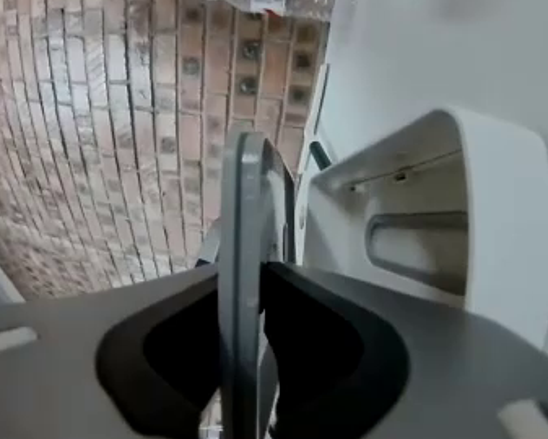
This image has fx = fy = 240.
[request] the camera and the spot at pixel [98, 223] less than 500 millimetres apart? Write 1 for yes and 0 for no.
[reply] 0
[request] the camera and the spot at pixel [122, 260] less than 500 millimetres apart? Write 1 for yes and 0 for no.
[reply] 0
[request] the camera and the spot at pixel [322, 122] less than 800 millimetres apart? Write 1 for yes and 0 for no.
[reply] 1
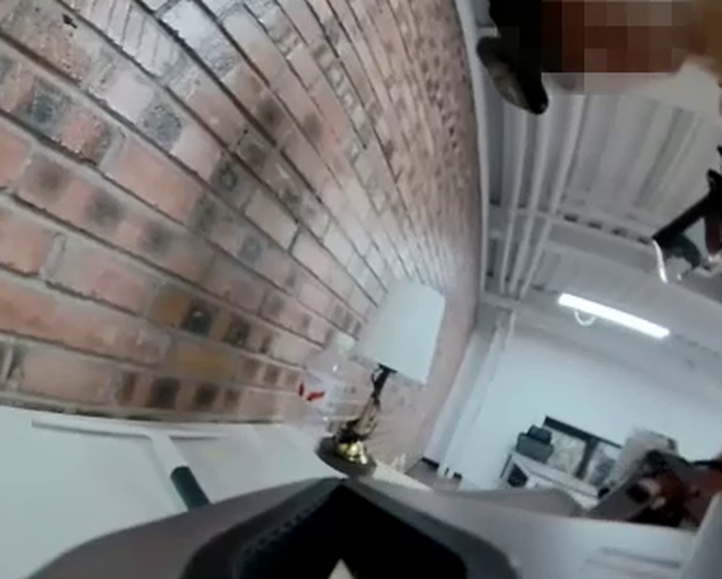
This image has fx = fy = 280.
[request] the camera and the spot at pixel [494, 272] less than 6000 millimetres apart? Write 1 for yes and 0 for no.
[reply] 1
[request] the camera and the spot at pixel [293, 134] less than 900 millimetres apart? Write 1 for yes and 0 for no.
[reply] 1
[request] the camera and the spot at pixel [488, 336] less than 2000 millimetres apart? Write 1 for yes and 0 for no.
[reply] 0
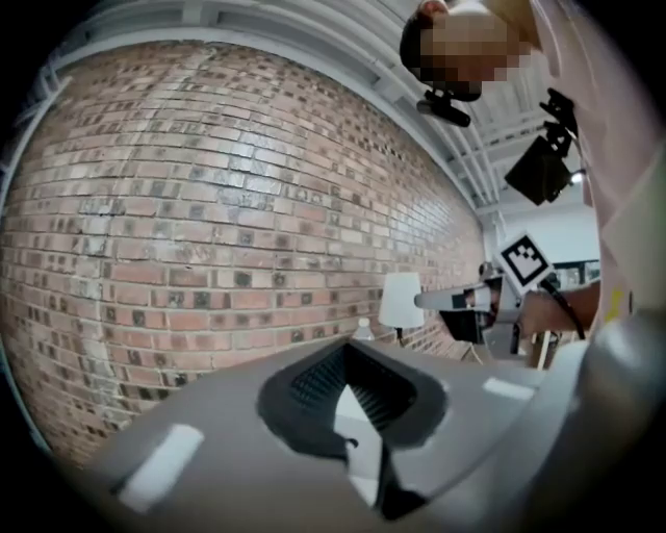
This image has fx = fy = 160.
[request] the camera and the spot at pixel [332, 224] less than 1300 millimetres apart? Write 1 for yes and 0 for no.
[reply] 1
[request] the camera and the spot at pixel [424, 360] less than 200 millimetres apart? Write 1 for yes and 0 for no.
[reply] 1
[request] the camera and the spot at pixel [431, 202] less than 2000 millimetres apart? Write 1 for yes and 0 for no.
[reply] 1
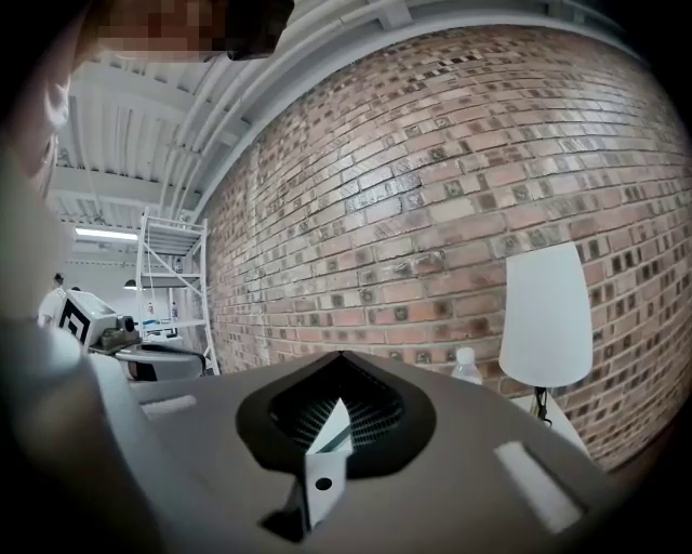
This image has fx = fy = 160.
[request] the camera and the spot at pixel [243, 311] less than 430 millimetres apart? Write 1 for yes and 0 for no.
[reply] 0
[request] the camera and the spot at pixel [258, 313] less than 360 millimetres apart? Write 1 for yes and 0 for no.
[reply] 0
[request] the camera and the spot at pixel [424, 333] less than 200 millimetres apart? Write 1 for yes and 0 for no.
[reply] 0
